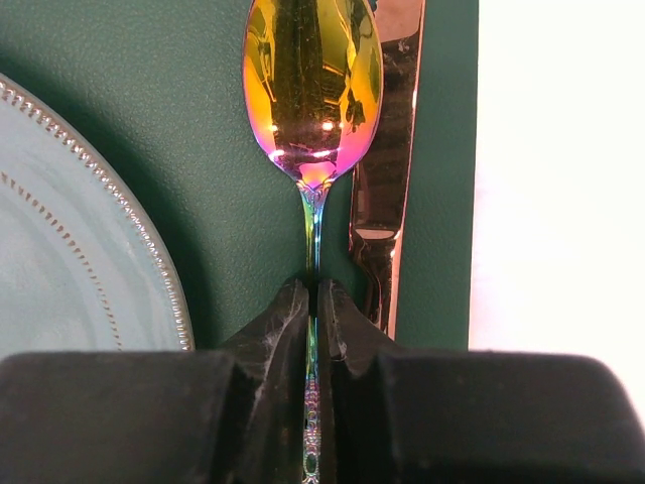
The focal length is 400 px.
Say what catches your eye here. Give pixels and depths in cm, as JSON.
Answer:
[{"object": "copper knife", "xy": [388, 171], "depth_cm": 13.9}, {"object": "plate", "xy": [71, 252], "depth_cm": 13.0}, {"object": "iridescent spoon", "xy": [312, 91], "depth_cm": 11.0}]

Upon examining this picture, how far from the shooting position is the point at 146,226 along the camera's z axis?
121mm

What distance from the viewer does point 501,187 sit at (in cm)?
14.8

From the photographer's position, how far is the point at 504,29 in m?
0.134

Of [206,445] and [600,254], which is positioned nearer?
[206,445]

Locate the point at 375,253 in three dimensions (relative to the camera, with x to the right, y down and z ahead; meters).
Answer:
(0.020, 0.005, 0.146)

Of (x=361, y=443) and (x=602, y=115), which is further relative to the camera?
(x=602, y=115)

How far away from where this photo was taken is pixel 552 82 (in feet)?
0.457

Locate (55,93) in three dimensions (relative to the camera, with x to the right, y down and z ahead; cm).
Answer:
(-8.6, -4.8, 12.8)

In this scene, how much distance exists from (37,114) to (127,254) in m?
0.047

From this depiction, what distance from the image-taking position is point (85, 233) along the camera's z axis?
126 millimetres

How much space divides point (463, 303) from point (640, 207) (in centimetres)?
7.8

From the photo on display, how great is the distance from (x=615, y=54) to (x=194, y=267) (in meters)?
0.169

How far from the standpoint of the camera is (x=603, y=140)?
0.146 metres

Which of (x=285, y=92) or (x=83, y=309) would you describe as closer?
(x=285, y=92)

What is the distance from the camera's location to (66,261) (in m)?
0.132

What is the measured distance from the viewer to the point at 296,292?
4.87 inches

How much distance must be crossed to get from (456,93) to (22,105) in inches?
5.28
